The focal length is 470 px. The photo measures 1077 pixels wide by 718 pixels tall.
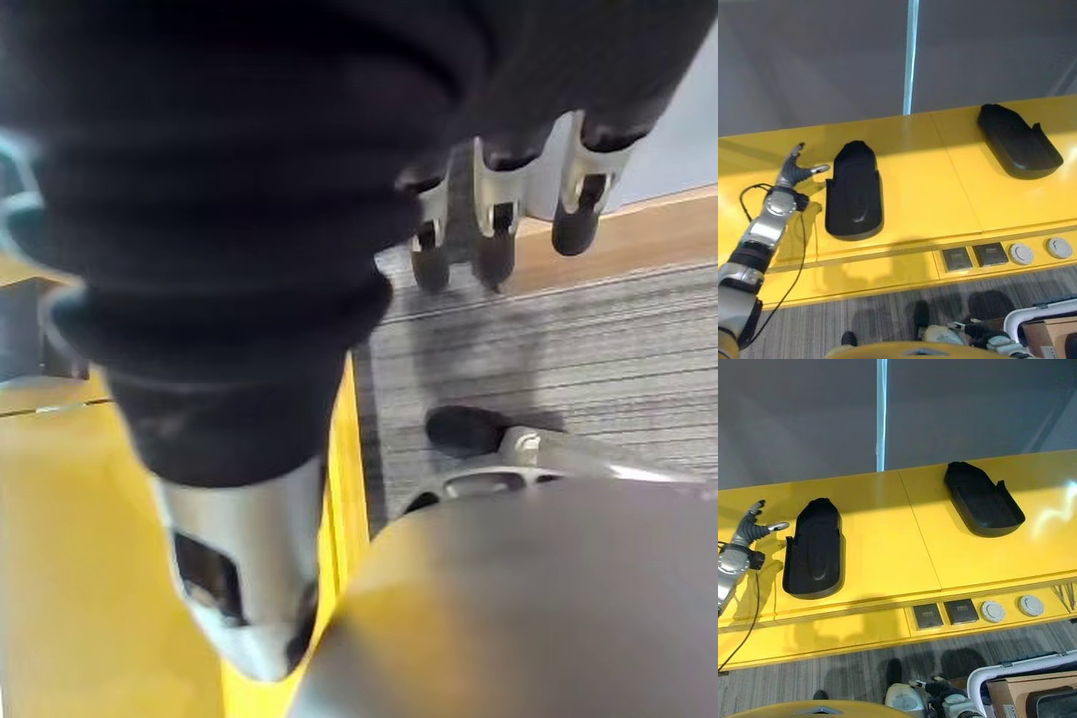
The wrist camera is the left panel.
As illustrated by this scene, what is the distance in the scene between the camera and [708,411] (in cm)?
52.6

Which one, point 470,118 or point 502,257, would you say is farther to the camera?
point 502,257

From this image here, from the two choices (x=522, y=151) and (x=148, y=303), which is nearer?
(x=148, y=303)

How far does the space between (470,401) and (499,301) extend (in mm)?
130

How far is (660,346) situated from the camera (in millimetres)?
543

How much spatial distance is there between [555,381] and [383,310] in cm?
54.9

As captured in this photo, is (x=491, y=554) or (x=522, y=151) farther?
(x=522, y=151)

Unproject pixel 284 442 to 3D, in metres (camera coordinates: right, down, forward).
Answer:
(-0.011, 0.012, 0.068)

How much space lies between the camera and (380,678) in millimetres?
83

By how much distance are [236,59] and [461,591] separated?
0.333 ft

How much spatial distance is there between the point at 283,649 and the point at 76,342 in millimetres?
66

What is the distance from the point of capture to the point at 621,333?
554 millimetres

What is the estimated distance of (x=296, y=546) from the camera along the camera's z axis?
3.07 inches

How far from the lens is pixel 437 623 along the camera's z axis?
0.312 feet

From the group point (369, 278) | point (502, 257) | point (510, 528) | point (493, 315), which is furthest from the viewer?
point (493, 315)

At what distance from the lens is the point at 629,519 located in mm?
110

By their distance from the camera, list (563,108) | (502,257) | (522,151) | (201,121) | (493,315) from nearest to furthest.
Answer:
(201,121)
(563,108)
(522,151)
(502,257)
(493,315)

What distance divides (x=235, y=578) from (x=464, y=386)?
0.536 metres

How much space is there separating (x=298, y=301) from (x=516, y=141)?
0.097m

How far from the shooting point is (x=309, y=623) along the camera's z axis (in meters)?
0.090

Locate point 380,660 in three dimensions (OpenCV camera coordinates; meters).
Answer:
(0.004, 0.056, 0.086)

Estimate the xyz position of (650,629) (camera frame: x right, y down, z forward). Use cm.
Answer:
(5.2, 4.8, 8.1)

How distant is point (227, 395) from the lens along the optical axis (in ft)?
0.203
